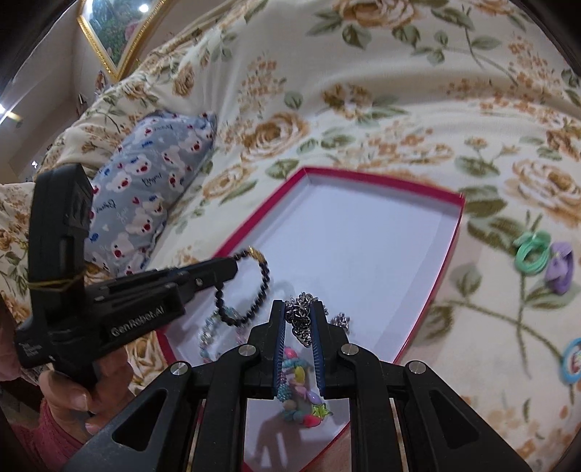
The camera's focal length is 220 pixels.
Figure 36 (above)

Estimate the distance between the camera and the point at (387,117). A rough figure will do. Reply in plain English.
The scene depth at the point at (387,117) is 35 cm.
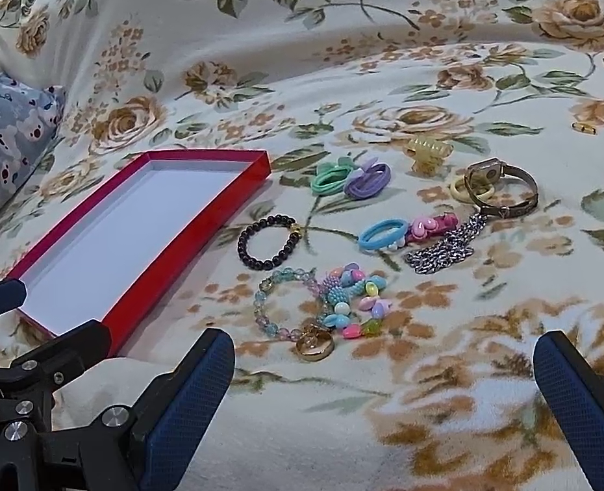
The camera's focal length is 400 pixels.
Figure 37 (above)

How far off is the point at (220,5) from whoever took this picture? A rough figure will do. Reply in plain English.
The distance between the lens and the point at (220,5) is 63 cm.
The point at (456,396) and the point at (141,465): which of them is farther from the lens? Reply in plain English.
Of the point at (456,396) and the point at (141,465), the camera is farther from the point at (456,396).
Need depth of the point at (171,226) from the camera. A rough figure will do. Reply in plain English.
Relative to the camera, the point at (171,226) sits at a depth of 42 cm.
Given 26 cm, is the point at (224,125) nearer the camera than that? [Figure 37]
No.
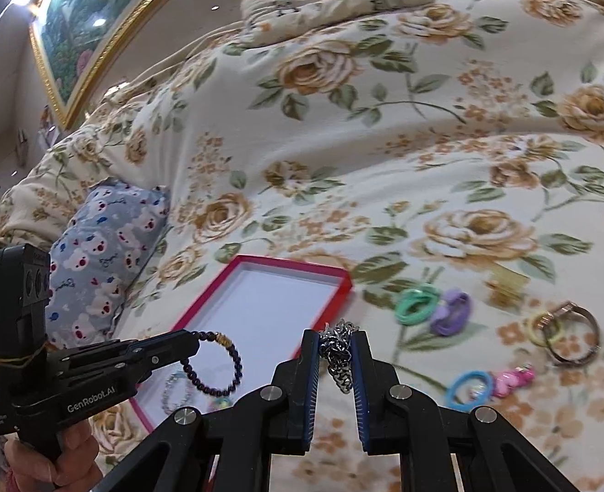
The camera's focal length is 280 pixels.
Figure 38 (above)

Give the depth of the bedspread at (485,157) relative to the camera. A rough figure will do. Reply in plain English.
From the viewpoint of this photo, the bedspread at (485,157) is 40 cm away.
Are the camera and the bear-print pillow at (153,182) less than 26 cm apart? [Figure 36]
No.
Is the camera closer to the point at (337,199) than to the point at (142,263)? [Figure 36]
Yes.
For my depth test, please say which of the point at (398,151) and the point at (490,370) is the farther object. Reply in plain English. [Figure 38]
Checking the point at (398,151) against the point at (490,370), the farther from the camera turns out to be the point at (398,151).
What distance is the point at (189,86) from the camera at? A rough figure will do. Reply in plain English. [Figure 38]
The photo places the point at (189,86) at a depth of 60 cm.
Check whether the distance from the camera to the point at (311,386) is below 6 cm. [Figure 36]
No.
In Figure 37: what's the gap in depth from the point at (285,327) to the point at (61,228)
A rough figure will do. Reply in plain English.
Compared with the point at (285,327), the point at (61,228) is farther from the lens by 16 cm.
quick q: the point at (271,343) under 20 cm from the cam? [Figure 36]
Yes.
